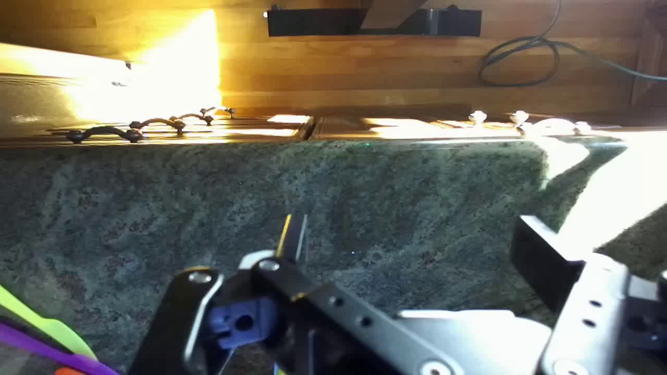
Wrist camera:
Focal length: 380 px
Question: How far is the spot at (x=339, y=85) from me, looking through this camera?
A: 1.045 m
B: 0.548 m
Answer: A

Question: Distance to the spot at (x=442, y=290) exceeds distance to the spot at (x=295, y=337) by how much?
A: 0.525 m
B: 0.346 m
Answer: B

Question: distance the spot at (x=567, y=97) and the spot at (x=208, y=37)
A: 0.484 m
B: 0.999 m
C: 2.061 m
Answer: B

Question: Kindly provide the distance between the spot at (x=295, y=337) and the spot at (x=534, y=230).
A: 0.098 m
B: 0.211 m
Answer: A

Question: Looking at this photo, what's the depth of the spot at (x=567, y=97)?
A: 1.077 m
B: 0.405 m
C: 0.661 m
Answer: A

